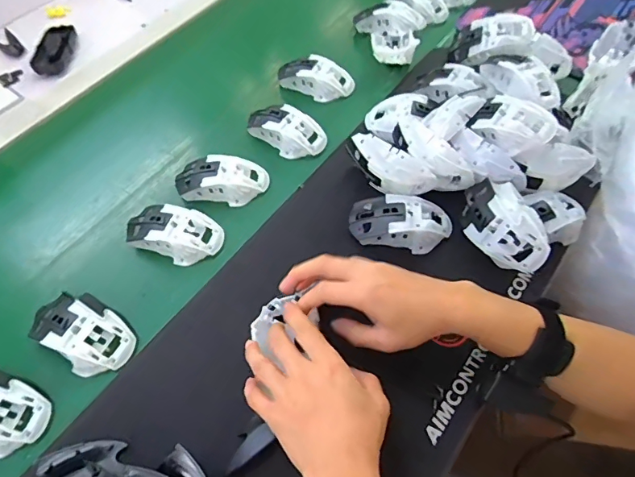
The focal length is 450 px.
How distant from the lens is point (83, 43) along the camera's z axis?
752mm

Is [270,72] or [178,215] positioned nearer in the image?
[178,215]

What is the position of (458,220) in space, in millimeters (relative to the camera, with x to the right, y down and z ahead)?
(162, -21, 519)

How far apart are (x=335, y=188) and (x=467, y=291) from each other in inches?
9.00

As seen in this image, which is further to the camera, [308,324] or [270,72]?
[270,72]

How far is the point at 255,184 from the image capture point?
565 mm

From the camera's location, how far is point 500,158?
50.8cm

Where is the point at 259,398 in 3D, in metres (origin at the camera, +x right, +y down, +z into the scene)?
(-0.049, 0.135, 0.381)

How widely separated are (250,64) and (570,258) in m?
1.457

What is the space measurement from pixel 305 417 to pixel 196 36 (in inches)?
60.90

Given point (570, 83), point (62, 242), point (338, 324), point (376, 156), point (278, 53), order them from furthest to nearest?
point (278, 53), point (570, 83), point (62, 242), point (376, 156), point (338, 324)

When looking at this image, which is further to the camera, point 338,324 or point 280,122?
point 280,122

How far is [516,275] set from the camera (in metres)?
0.493

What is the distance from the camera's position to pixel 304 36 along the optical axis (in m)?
1.702

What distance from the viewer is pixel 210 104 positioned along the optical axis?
167.6 cm

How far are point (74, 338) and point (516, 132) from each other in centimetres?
51.0

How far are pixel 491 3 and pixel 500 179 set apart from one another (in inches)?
45.44

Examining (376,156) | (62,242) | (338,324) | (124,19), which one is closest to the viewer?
(338,324)

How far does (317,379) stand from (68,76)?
64.6 cm

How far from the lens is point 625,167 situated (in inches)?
20.43

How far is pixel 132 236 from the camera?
531 mm

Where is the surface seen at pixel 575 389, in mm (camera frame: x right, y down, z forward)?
(241, 141, 421)

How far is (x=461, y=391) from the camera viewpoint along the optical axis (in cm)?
43.5
